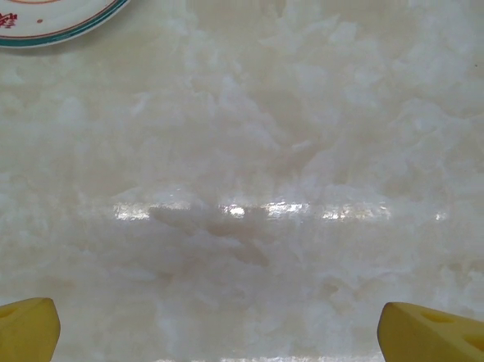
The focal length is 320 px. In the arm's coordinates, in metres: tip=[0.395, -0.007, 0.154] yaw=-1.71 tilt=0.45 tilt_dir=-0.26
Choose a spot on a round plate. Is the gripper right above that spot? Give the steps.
Round plate: pixel (11, 24)
Where the gripper would land: (206, 244)
Offset right in the image ≈ -0.132 m
Offset up in the image ≈ 0.149 m
Image right, in the arm's axes = (cos(yaw), sin(yaw)) = (cos(-1.71), sin(-1.71)) = (-0.139, -0.990)
Image up, in the arm's axes = (-sin(yaw), cos(yaw)) = (0.990, -0.139)
Move = offset right × image right + offset up × image up = -0.132 × (-0.139, -0.990) + 0.149 × (0.990, -0.139) = (0.166, 0.110) m
Target = tip + move = (0.395, -0.007) + (0.166, 0.110) = (0.561, 0.103) m
Distance to move = √(0.166² + 0.110²) = 0.199 m
Lined up (within 0.02 m)? 0.199 ≥ 0.02, so no
